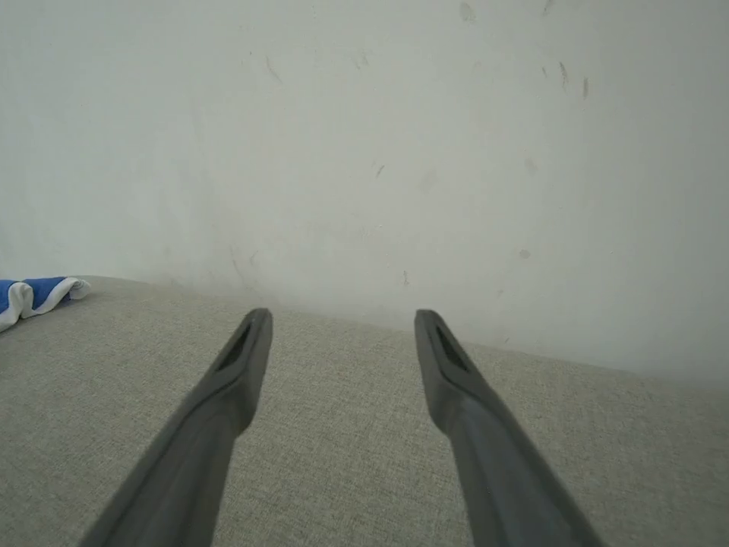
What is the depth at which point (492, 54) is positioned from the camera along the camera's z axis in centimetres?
31.4

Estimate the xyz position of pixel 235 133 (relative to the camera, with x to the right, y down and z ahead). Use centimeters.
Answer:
(-15.9, -17.2, 44.9)

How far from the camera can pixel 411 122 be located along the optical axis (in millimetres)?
365

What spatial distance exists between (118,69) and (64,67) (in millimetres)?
123

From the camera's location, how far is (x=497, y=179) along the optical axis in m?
0.36

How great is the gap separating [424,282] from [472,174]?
140 millimetres

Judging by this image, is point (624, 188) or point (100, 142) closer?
point (624, 188)

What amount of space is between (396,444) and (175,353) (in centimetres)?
20.9

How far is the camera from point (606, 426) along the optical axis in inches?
9.82

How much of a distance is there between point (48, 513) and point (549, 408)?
1.026 feet

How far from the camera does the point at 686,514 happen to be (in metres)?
0.19

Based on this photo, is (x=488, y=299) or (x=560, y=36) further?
(x=488, y=299)

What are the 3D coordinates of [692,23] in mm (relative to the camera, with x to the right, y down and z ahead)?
(233, -178, 261)

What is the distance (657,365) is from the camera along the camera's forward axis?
1.260 ft

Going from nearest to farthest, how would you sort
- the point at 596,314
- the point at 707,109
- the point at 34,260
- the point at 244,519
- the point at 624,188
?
1. the point at 244,519
2. the point at 707,109
3. the point at 624,188
4. the point at 596,314
5. the point at 34,260

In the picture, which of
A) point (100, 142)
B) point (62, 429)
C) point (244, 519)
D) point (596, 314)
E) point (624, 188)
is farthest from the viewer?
point (100, 142)

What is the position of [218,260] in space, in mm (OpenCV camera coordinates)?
(-232, -20, 582)

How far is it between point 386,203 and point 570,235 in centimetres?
18.6

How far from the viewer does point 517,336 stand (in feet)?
1.43

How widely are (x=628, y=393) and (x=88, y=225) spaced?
841 mm

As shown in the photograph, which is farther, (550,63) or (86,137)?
(86,137)

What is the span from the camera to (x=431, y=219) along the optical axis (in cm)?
41.0

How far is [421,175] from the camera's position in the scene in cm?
38.9
